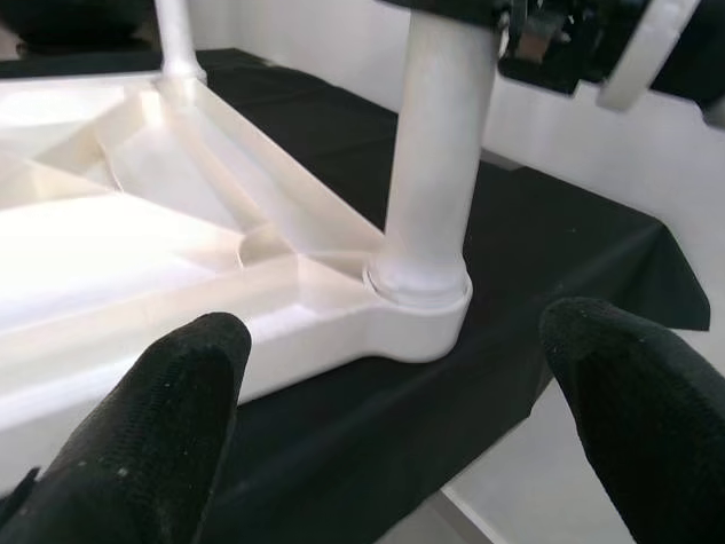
[INFO] the spot at pixel (396, 389) depth estimate: 23.4 cm
[INFO] depth order the spot at pixel (442, 198) vs the spot at pixel (388, 354) - farther: the spot at pixel (388, 354)
[INFO] measured depth of the spot at pixel (465, 44): 17.4 cm
[INFO] the spot at pixel (119, 194) to the spot at pixel (289, 478) depth separation: 8.5 cm
[INFO] 3D dist the spot at pixel (206, 359) to the spot at pixel (289, 478): 13.6 cm
[INFO] estimated depth of the spot at pixel (206, 359): 7.9 cm
[INFO] d(the spot at pixel (119, 194), the spot at pixel (396, 389)): 20.0 cm
